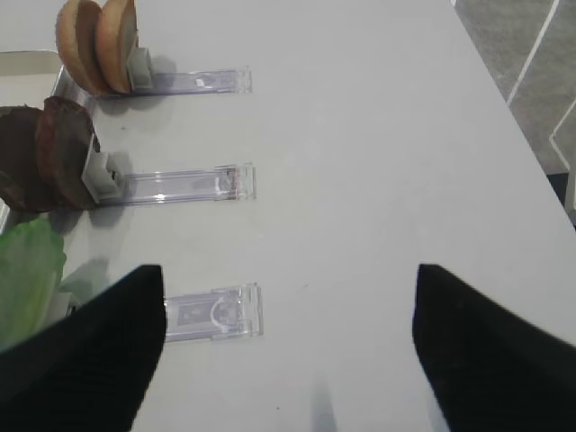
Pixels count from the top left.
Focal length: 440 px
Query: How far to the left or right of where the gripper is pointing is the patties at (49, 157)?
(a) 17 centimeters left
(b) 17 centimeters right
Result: (a)
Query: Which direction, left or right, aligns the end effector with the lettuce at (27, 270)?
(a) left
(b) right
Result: (a)
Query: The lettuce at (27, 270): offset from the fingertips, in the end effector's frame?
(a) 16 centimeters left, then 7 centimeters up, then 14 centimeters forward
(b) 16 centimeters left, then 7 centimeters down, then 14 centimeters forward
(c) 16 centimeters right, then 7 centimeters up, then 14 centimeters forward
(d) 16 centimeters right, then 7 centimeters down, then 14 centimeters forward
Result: (b)
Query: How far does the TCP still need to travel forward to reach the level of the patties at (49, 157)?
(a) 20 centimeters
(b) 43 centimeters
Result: (a)
